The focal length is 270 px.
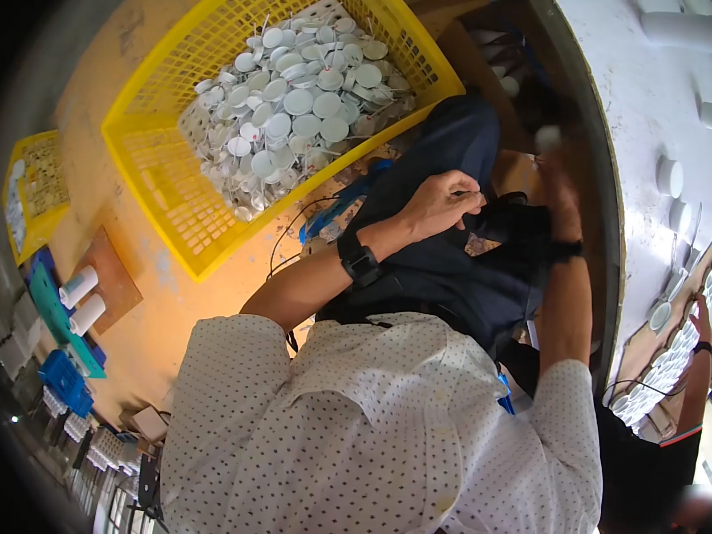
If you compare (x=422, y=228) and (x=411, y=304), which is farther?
(x=411, y=304)

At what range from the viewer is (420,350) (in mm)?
283

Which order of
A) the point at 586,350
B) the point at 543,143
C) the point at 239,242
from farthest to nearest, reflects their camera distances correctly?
the point at 239,242 → the point at 543,143 → the point at 586,350

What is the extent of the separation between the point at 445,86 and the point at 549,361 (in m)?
0.575

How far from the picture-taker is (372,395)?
0.194m

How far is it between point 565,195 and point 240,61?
3.166ft

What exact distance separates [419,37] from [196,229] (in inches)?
30.14

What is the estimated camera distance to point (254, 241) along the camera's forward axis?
1.047 meters

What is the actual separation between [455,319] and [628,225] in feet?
1.017

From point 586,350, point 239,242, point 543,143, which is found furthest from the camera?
point 239,242

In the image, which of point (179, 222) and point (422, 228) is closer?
point (422, 228)

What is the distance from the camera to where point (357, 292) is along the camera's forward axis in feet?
1.152

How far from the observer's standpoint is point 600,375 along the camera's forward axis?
1.454 ft

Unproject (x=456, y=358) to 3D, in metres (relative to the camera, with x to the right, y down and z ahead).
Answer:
(0.105, 0.099, 0.265)

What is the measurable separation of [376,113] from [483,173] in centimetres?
43.9

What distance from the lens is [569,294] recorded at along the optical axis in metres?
0.286

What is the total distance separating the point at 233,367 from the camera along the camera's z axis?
0.216 metres

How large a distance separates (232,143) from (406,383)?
745mm

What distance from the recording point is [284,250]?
104.4 centimetres

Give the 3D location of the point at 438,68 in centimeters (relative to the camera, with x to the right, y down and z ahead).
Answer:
(16.1, -42.5, 45.2)

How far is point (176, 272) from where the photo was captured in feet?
3.699

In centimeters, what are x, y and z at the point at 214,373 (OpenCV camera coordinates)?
(-12.9, 9.4, 20.9)
